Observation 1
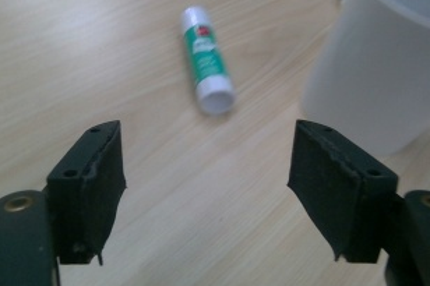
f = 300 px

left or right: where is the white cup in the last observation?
right
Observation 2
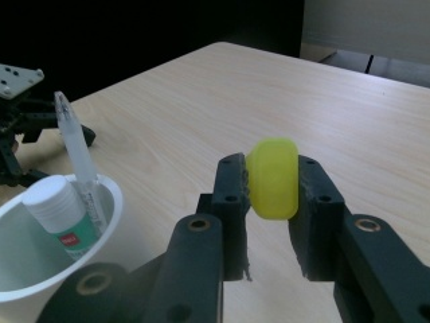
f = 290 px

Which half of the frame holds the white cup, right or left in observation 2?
left
